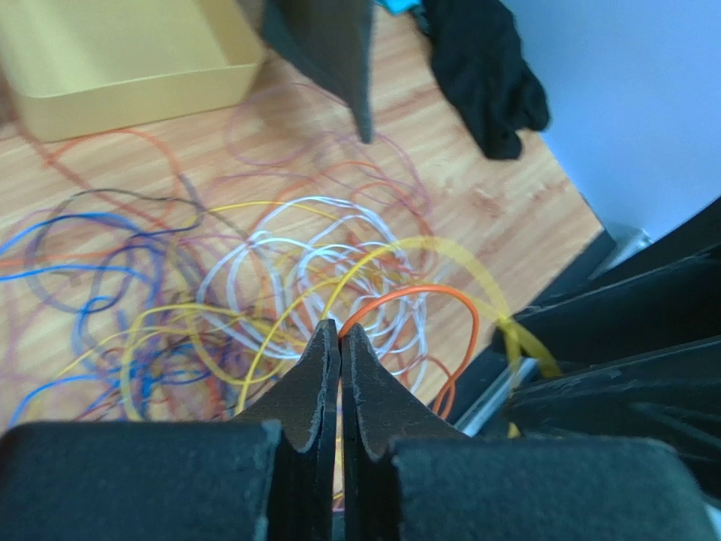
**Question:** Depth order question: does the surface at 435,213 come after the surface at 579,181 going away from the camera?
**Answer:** Nope

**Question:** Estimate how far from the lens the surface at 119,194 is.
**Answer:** 14.3 inches

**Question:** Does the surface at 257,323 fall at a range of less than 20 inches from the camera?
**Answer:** Yep

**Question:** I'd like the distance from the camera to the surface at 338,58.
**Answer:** 14.9 inches

